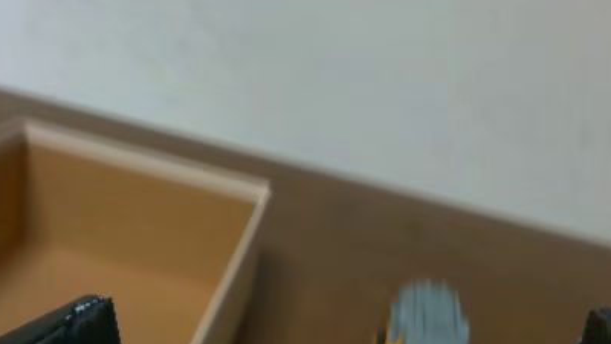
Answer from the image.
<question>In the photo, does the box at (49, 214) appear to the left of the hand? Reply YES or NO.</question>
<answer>YES</answer>
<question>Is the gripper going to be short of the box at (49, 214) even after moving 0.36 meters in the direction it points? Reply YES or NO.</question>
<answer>NO</answer>
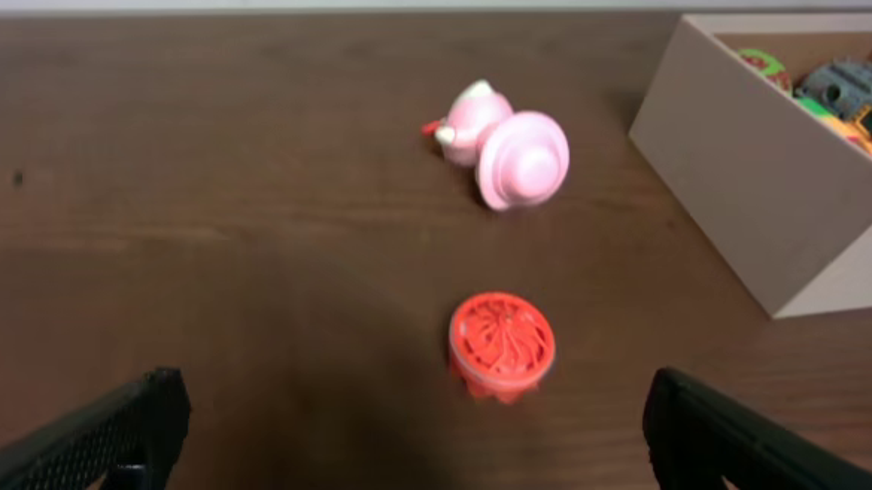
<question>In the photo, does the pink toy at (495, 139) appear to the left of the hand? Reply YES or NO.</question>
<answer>NO</answer>
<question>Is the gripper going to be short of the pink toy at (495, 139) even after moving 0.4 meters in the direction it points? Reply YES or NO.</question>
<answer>NO</answer>
